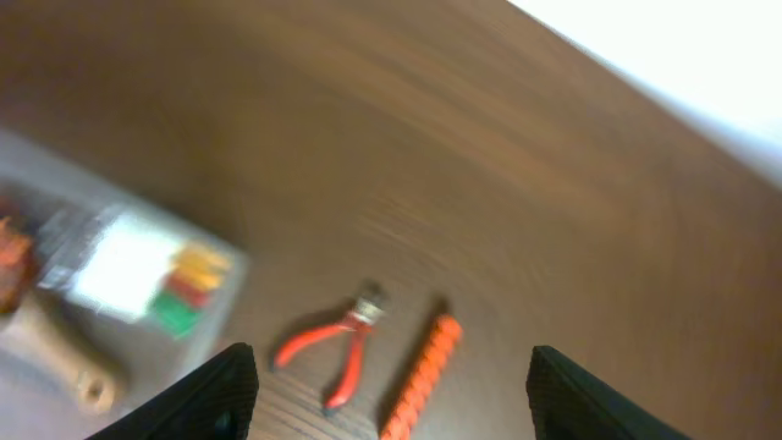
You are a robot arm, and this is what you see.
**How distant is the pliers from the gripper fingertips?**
24.5 cm

